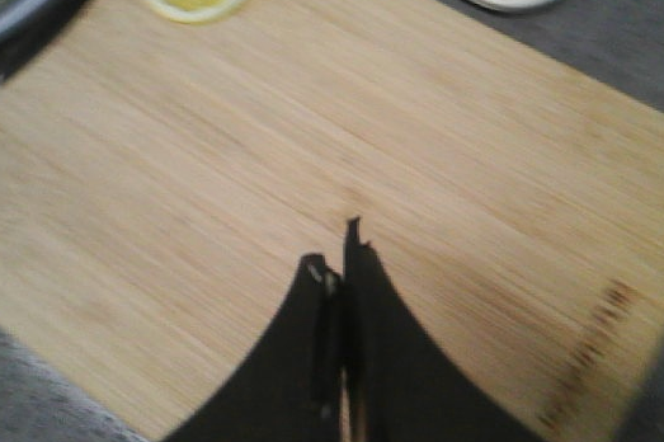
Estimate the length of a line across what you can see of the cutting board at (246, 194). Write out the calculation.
Real size ≈ 31.8 cm
Endpoints: (15, 77), (637, 392)
Size in pixels = √((637 - 15)² + (392 - 77)²) = 697 px
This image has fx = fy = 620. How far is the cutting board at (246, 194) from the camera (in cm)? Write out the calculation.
Depth = focal length · real size / size in pixels = 620 · 31.8 / 697 = 28.3 cm
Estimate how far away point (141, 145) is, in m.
0.302
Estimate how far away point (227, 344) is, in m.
0.266
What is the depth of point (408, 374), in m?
0.075
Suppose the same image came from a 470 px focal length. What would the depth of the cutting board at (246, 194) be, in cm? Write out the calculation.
Depth = focal length · real size / size in pixels = 470 · 31.8 / 697 = 21.4 cm
